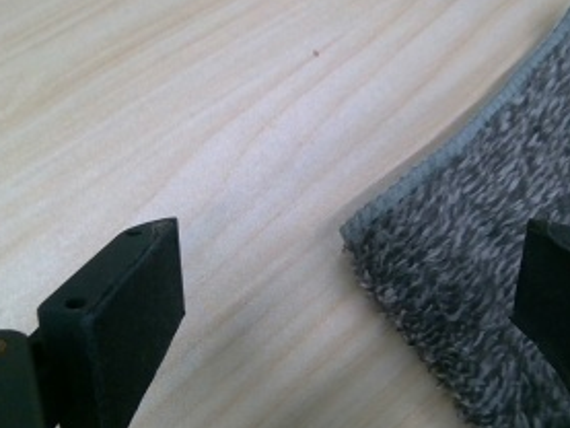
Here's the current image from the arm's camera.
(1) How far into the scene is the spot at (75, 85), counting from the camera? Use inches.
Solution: 6.0 in
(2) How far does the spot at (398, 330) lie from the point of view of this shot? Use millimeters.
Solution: 121 mm
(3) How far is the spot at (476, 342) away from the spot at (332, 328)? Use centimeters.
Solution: 3.9 cm
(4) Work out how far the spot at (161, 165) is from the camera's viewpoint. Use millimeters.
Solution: 141 mm
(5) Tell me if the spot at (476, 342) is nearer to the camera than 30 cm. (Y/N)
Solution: Y
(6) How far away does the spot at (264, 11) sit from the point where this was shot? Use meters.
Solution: 0.164 m
